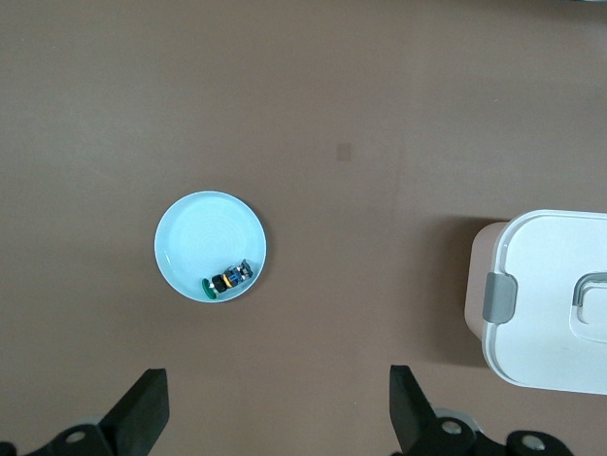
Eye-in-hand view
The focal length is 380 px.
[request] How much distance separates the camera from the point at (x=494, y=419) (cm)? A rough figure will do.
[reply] 65
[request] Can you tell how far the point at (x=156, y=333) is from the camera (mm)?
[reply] 648
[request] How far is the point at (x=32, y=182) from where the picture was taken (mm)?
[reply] 631
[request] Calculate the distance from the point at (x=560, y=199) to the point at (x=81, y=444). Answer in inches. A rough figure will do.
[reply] 29
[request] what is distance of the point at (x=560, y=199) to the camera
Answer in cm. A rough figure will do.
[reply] 62
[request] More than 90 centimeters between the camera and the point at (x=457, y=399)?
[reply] no
